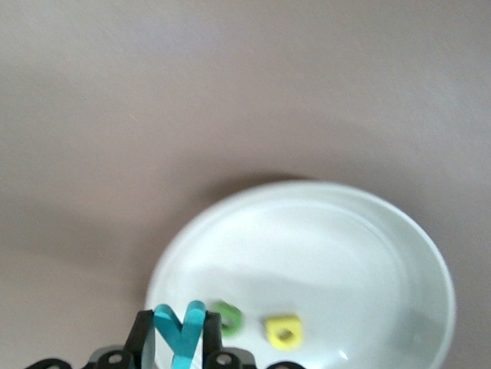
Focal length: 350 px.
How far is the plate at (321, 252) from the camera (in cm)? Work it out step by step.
Physical span ≈ 18.4 cm
Edge pixels: (185, 228), (451, 337)
Span in the image = sqrt((451 - 185)^2 + (337 - 228)^2) = 287 px
Depth = focal length * physical span / span in the image = 350 * 18.4 / 287 = 22.4 cm
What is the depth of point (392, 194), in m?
0.225
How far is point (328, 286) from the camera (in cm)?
24.2
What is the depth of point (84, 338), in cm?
27.2
